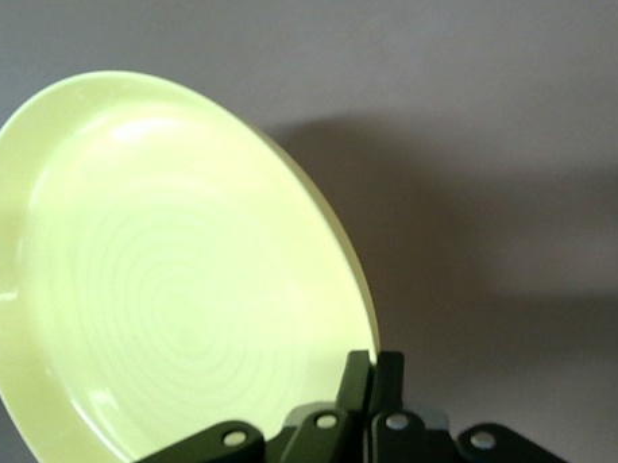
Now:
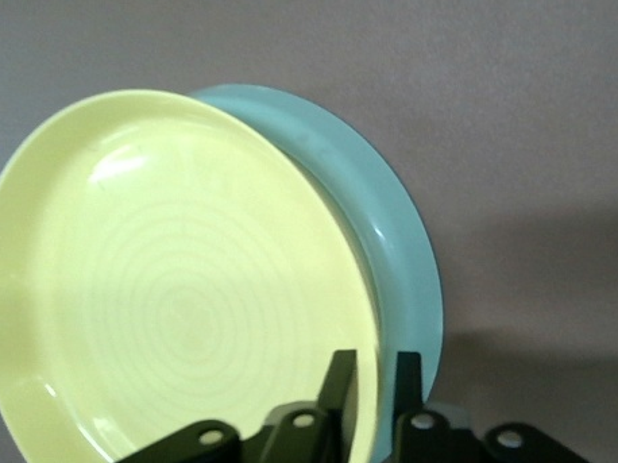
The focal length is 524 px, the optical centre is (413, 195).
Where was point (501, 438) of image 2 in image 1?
on the gripper
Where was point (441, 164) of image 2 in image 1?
hidden
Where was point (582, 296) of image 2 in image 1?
[380, 339]
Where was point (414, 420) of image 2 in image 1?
on the gripper
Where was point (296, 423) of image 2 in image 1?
on the gripper
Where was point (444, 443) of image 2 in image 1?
on the gripper
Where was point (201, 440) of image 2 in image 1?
on the gripper
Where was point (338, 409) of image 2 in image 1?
on the gripper
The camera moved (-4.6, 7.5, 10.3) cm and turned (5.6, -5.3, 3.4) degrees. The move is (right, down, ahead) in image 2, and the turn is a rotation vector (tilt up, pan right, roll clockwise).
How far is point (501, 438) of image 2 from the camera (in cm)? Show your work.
Same point in image 1: it moves with the camera, so can't triangulate
Depth: about 11.0 cm
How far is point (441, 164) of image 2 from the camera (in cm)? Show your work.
Same point in image 1: hidden, so can't triangulate
Depth: about 19.8 cm
